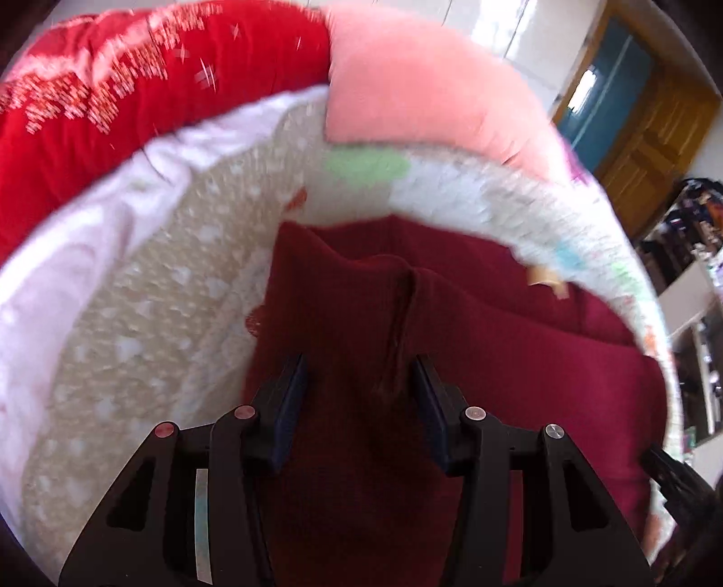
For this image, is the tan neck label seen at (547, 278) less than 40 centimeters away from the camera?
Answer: yes
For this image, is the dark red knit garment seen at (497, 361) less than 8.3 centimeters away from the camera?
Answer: no
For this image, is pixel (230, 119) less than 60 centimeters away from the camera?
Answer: yes
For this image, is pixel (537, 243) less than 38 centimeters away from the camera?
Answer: yes
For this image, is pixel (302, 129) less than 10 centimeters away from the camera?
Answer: no
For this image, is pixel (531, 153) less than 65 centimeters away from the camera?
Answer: yes
